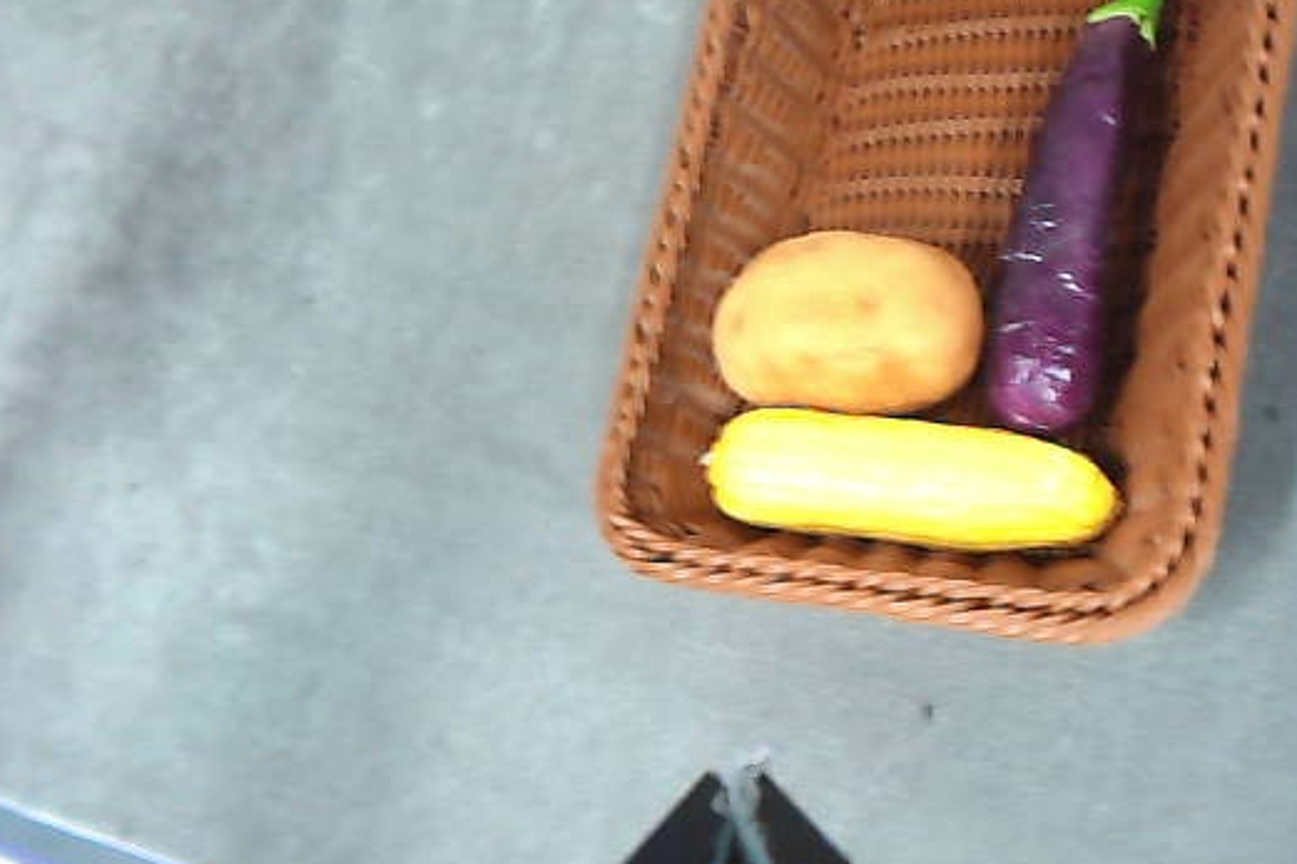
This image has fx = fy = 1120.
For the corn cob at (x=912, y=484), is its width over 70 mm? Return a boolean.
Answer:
false
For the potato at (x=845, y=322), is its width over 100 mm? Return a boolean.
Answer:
false
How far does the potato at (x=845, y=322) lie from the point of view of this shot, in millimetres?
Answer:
I'd estimate 348 mm.
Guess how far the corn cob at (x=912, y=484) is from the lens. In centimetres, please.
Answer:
The corn cob at (x=912, y=484) sits about 34.9 cm away.
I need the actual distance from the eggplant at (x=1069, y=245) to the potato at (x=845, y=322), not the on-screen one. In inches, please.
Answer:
2.9 in
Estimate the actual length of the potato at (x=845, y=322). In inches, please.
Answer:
I'd put the potato at (x=845, y=322) at 3.5 in.
